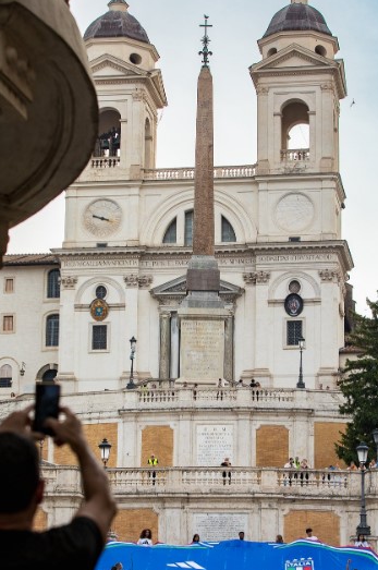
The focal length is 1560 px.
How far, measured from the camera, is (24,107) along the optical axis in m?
7.79

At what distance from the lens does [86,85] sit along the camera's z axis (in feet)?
26.6

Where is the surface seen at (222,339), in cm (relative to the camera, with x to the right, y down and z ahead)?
(148, 239, 6873)

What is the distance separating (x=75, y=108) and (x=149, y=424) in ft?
172

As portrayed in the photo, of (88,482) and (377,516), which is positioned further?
(377,516)

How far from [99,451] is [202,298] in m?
12.9

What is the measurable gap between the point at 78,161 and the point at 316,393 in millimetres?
55667

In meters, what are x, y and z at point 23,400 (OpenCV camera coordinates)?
(-7.24, 5.05, 68.33)

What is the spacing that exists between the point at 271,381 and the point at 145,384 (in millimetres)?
11455

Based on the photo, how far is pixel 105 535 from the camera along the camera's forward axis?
16.9ft

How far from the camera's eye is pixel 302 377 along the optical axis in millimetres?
76520

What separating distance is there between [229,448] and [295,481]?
42.9 ft

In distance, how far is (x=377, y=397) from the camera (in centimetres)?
6006

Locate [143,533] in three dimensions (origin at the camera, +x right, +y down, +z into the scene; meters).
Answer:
(-1.16, 6.30, 39.58)

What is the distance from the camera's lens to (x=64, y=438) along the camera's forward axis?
5.32m

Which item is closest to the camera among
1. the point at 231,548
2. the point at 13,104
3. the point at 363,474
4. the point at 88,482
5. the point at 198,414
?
the point at 88,482

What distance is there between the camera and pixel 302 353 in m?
78.5

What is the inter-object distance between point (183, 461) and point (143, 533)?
64.7 ft

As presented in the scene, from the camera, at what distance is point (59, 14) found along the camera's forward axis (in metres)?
7.81

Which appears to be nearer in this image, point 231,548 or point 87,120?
point 87,120

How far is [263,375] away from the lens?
79.7m

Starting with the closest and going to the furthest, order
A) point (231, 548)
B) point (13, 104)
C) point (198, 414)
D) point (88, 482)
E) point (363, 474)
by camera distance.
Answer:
point (88, 482) → point (13, 104) → point (231, 548) → point (363, 474) → point (198, 414)

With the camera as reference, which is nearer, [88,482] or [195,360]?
[88,482]
